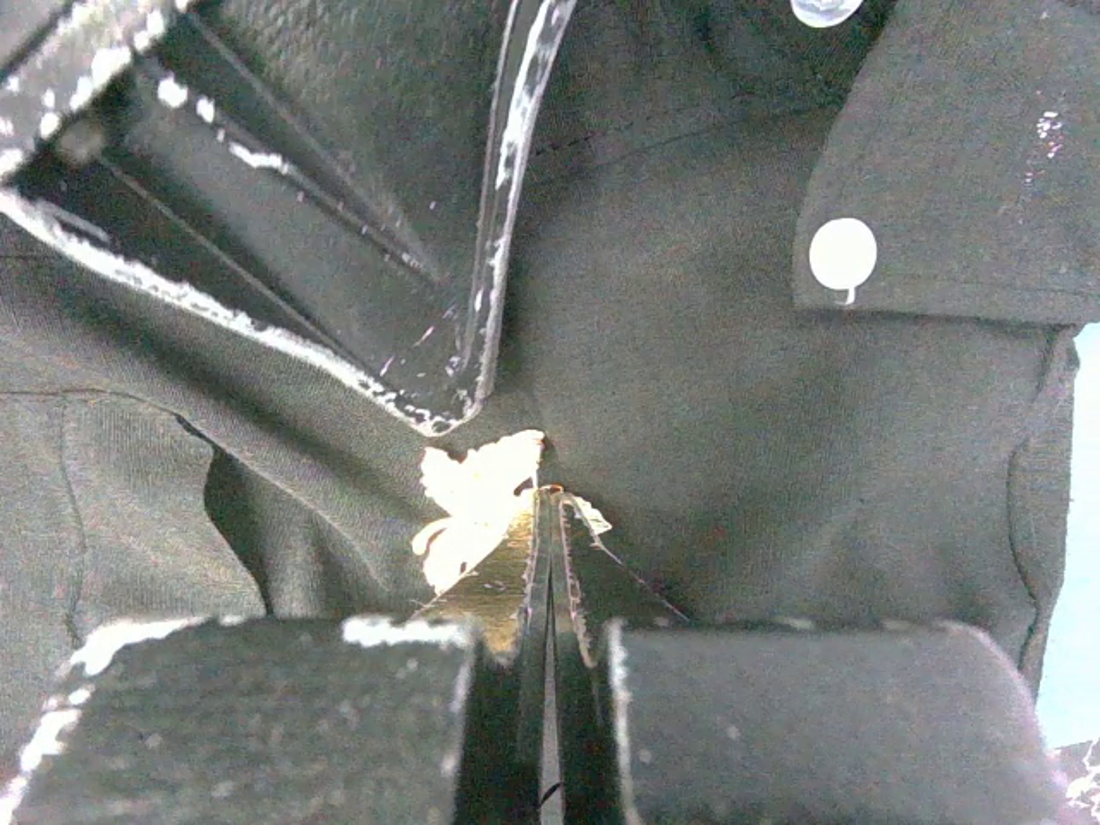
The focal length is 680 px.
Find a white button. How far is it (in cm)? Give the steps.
Position in the image: (843, 255)
Edges: (822, 285), (862, 224)
Size in the image = √((862 − 822)² + (285 − 224)²) = 73 px
Physical size ≈ 1.2 cm
Depth = focal length × physical size ÷ size in the image = 680 × 1.2 ÷ 73 = 11.2 cm
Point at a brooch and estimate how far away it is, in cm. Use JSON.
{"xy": [476, 504], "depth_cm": 15.3}
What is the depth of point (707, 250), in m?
0.132
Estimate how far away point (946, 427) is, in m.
0.134
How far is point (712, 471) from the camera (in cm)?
14.3
